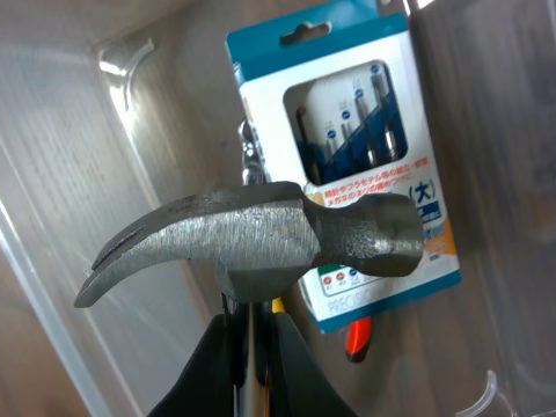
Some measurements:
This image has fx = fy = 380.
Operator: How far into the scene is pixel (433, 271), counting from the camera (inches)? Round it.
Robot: 7 in
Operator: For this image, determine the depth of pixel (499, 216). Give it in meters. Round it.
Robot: 0.21 m
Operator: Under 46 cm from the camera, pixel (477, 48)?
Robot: yes
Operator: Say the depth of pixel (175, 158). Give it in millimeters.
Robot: 208 mm
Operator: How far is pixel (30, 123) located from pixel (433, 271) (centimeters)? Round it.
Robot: 23 cm
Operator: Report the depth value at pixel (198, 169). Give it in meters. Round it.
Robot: 0.21 m
